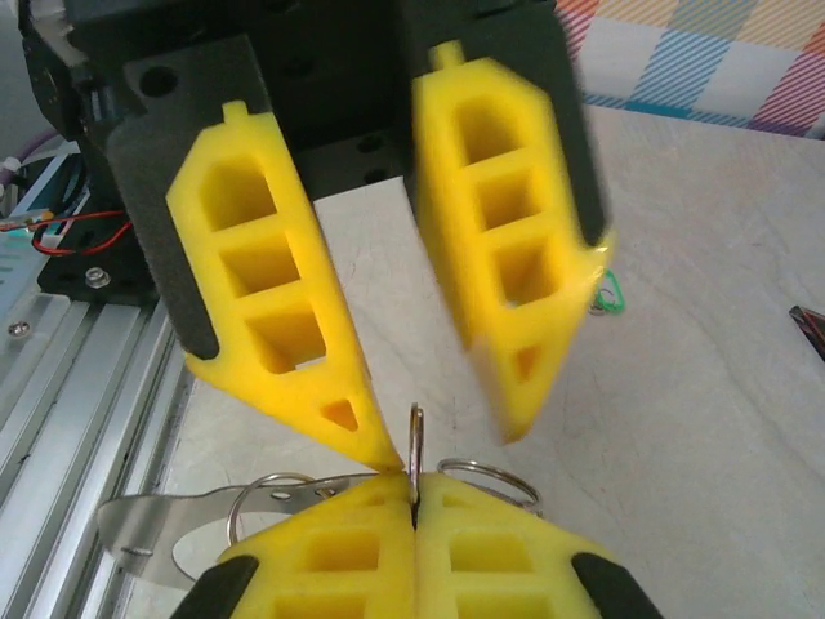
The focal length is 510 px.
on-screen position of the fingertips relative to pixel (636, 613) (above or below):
Above.
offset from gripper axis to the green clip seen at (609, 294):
14.9 cm right; 8.4 cm down.
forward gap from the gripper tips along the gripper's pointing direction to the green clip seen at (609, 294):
27.9 cm.
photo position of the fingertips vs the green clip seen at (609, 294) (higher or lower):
Lower.
